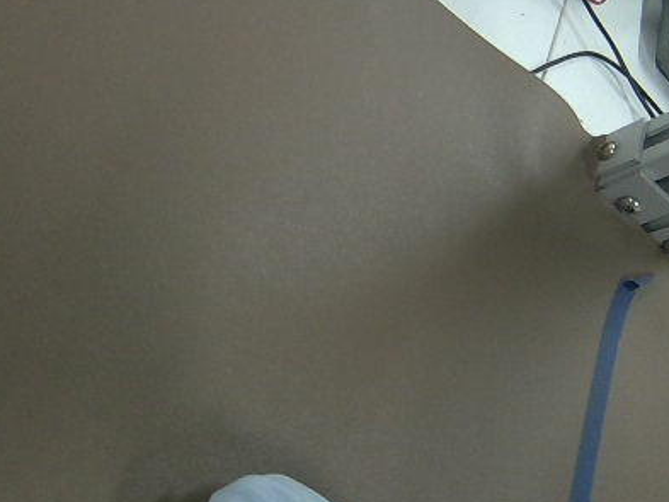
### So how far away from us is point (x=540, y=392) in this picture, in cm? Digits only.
30.7

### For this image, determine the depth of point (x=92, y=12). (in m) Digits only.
0.241

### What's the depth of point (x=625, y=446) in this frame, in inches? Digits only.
12.8

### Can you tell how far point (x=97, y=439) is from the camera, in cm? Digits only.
20.5

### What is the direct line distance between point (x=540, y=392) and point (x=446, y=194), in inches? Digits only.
3.2

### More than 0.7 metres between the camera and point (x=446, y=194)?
nope

